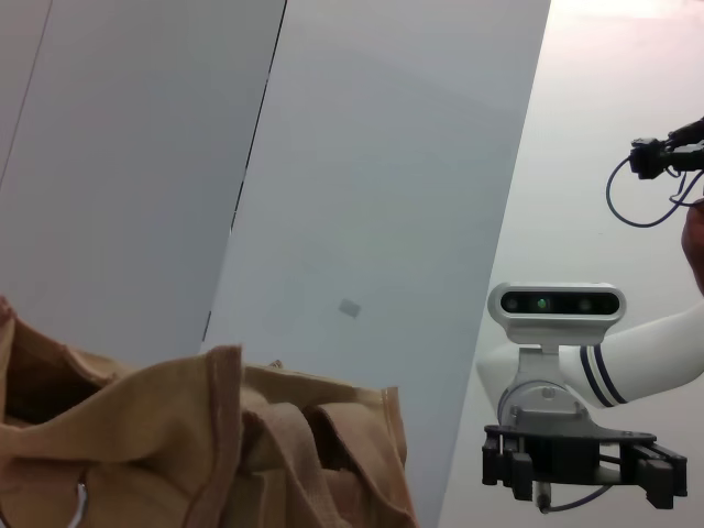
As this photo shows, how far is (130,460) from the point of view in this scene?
0.223 meters

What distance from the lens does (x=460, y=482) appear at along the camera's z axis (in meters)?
1.024

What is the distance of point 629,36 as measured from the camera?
108.5cm

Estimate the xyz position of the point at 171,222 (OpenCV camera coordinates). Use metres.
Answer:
(-0.210, -0.054, 0.812)

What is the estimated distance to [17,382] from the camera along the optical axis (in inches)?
10.06

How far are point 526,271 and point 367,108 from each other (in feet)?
1.178

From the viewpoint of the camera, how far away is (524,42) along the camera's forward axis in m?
1.052

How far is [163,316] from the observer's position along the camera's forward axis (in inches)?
32.97

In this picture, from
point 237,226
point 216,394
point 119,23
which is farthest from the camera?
point 237,226

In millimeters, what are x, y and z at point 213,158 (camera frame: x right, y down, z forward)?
(-167, -138, 857)

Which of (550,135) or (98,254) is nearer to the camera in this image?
(98,254)

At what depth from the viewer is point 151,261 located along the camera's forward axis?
79.5 centimetres

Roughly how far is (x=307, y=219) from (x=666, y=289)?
53.6cm

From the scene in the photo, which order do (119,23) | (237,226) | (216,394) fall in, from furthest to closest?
(237,226), (119,23), (216,394)

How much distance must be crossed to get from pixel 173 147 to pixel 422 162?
38.0cm

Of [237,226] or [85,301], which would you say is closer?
[85,301]

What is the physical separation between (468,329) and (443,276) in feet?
0.308

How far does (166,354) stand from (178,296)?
78 mm

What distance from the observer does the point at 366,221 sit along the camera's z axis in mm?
968

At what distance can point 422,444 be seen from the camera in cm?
101.7

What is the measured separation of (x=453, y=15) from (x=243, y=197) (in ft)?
1.378

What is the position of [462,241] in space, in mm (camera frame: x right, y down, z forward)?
(181, -39, 1030)

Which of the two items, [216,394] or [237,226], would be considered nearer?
[216,394]
